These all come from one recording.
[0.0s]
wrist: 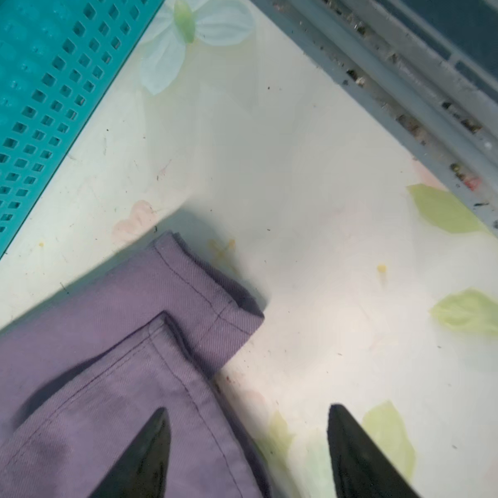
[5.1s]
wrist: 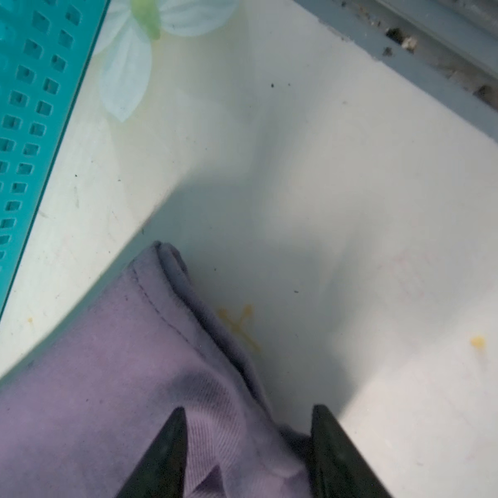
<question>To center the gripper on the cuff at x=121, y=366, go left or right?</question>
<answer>left</answer>
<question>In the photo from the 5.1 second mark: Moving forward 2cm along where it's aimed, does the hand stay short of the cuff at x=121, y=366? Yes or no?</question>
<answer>yes</answer>
